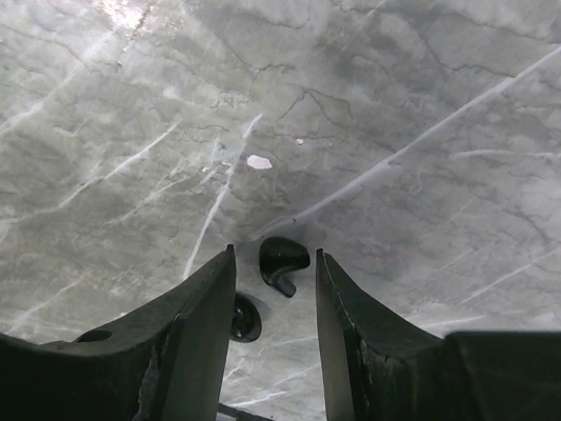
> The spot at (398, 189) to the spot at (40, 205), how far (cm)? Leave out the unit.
12.6
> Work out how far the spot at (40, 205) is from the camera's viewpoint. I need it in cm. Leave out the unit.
14.8
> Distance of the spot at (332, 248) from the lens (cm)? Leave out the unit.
15.7
